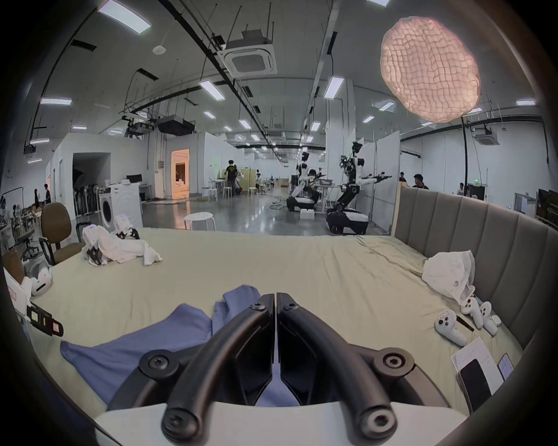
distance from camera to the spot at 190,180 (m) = 6.32
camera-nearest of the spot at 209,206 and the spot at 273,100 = spot at 209,206
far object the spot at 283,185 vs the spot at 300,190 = spot at 283,185
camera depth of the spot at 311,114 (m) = 5.86
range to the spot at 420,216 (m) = 0.70
